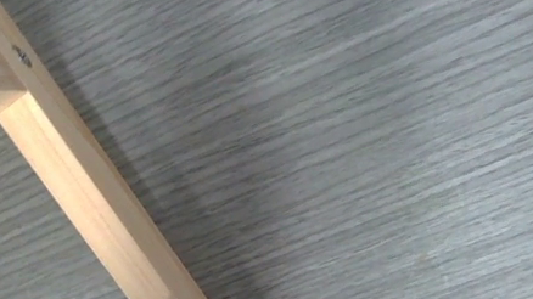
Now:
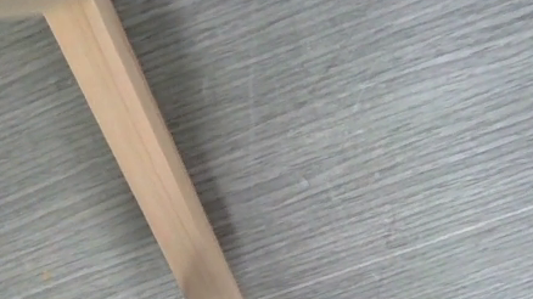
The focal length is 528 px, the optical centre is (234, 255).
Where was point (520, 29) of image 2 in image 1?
out of view
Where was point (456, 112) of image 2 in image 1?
out of view
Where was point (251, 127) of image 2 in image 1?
out of view
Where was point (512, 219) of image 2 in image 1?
out of view
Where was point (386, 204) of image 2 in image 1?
out of view
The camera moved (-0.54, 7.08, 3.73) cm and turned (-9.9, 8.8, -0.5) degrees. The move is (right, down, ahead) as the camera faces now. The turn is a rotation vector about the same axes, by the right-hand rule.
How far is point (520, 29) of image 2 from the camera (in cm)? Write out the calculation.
Match in image 1: out of view, so can't triangulate
Depth by eye ≈ 15.1 cm
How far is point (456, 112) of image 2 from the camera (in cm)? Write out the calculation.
Match in image 1: out of view, so can't triangulate
Depth by eye ≈ 16.1 cm
